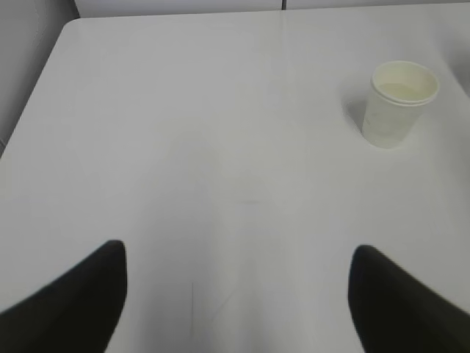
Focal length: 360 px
Operator: Robot, how far forward along the tool axis is the cup from your fingertips (metres)? Tell me briefly.
Robot: About 0.335 metres along the axis.
Operator: left or right of the gripper, the cup? Tell me briefly.
Robot: right
Operator: Looking through the gripper camera, what's the vertical distance between the gripper's aim line and the cup (metres)? Tell me briefly.
Robot: Should be 0.004 metres up.
